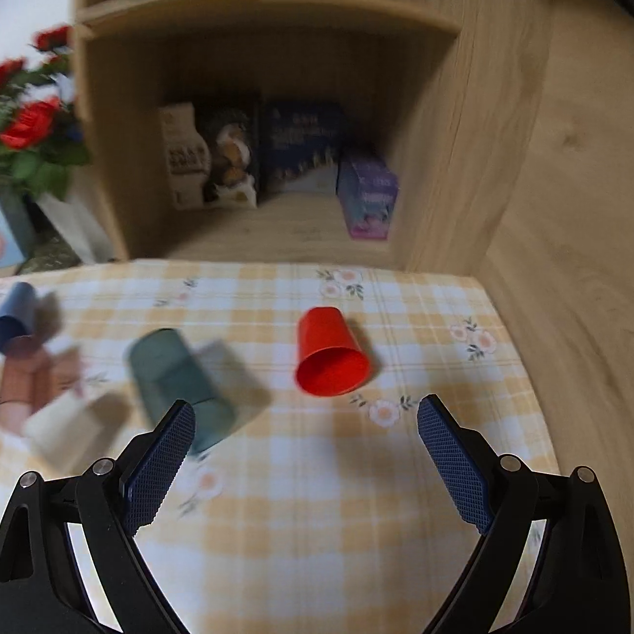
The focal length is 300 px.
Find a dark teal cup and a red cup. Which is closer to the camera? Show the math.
Dark teal cup: at (179, 390), depth ~ 19.7 cm
Red cup: at (330, 358), depth ~ 28.6 cm
Comparison: 19.7 < 28.6
Answer: dark teal cup
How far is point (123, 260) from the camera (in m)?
0.386
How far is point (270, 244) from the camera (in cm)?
47.9
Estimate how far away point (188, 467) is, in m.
0.221
